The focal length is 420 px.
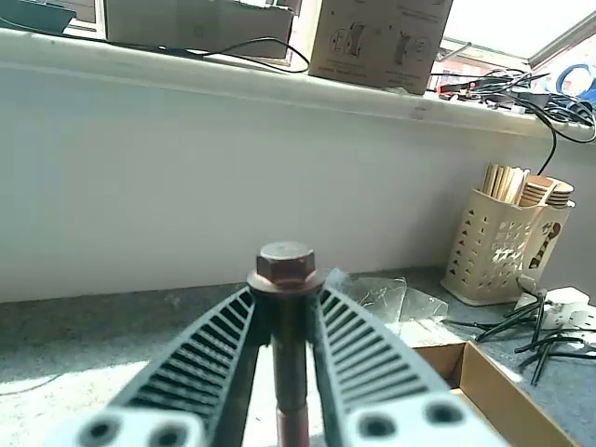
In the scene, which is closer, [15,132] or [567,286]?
[15,132]

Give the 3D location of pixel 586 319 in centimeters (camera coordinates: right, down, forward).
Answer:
(40.5, 13.6, 59.0)

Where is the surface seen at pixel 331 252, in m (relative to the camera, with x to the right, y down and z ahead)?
(0.049, 0.043, 0.605)

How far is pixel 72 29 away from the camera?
381 mm

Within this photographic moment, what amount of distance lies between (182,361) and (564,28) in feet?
5.209

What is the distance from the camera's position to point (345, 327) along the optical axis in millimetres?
106

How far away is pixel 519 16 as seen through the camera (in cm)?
120.6

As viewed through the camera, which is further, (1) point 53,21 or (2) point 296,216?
(2) point 296,216

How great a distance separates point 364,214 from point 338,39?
0.764ft

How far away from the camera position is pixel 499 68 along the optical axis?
1.263 m

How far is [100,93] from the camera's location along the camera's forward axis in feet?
1.313

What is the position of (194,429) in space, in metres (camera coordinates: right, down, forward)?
(-0.018, 0.035, 0.072)

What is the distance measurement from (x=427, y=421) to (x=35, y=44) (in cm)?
39.9

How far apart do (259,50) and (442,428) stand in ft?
1.431

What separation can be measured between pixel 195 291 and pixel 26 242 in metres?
0.187

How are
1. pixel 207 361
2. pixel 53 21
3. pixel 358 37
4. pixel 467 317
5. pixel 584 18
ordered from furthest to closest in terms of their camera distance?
pixel 584 18 > pixel 467 317 > pixel 358 37 > pixel 53 21 > pixel 207 361

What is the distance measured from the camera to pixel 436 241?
68.6 centimetres

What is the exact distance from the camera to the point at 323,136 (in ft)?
1.691

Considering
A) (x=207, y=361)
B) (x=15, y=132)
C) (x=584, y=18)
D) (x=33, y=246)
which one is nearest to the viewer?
(x=207, y=361)

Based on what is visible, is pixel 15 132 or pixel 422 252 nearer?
pixel 15 132

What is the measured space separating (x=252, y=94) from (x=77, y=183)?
0.658 ft

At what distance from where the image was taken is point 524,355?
20.19 inches

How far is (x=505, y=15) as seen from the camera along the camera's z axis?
1.188m
